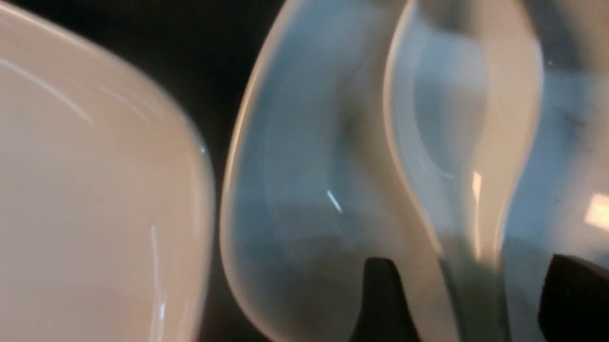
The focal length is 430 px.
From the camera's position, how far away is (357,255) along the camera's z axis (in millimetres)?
134

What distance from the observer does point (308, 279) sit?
13.5 centimetres

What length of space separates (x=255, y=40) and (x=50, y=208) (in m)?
0.081

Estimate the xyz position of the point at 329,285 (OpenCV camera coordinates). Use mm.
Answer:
(5, 33, 135)

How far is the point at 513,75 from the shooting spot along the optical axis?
0.420 ft

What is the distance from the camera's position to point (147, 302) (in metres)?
0.140

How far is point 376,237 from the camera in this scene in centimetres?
13.4

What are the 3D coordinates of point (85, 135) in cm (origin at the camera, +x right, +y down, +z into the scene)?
(-6.8, -1.3, 12.9)

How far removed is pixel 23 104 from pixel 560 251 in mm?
172

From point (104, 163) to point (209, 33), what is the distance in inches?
1.99

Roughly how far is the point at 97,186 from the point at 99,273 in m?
0.029

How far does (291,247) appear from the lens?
5.23 inches

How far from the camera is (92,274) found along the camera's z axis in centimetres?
13.8

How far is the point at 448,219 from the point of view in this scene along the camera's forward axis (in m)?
0.130

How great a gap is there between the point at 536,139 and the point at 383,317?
0.266ft

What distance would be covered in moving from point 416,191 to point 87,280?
107mm

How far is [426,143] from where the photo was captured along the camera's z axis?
5.09 inches

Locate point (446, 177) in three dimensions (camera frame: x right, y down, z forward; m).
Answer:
(0.040, 0.000, 0.131)
